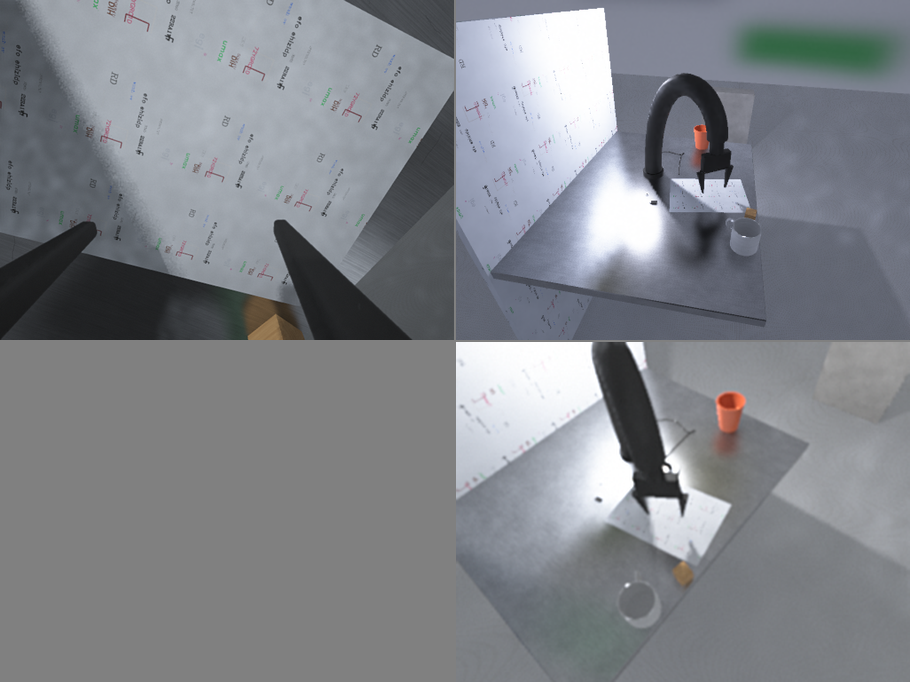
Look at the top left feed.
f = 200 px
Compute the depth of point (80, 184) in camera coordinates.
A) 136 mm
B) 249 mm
A)
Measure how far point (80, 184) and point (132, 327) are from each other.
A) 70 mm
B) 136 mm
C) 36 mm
B)
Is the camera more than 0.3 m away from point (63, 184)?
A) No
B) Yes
A)
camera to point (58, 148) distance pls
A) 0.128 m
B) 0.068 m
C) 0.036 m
A)
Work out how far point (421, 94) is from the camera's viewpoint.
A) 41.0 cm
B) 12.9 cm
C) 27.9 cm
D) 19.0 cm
B)
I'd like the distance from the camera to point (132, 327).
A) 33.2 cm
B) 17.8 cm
B)
